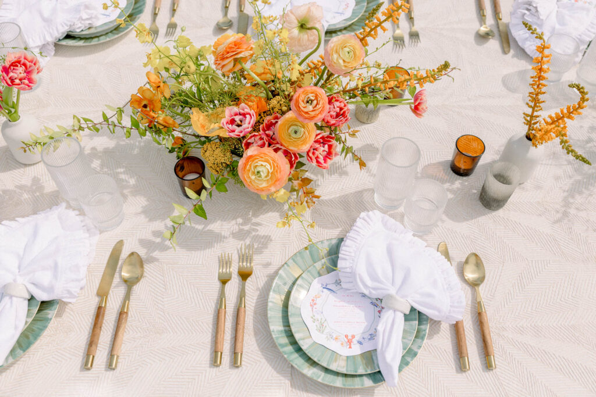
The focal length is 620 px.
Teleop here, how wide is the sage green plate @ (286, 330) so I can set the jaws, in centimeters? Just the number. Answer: 24.5
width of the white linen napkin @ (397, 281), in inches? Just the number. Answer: 6.8
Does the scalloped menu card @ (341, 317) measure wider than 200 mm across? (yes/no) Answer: no
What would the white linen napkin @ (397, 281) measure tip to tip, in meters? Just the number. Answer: 0.286
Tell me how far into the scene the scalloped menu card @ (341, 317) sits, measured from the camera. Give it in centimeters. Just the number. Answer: 102.8
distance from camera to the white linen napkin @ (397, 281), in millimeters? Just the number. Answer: 1021
